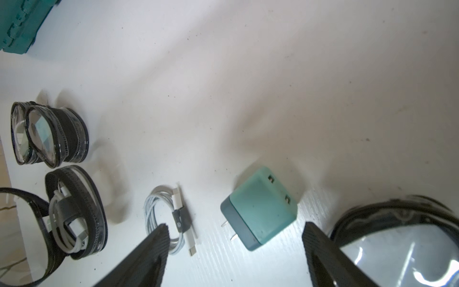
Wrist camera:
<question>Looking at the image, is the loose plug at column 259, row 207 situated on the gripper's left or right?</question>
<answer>right</answer>
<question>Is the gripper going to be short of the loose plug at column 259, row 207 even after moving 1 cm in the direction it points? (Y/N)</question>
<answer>Y</answer>
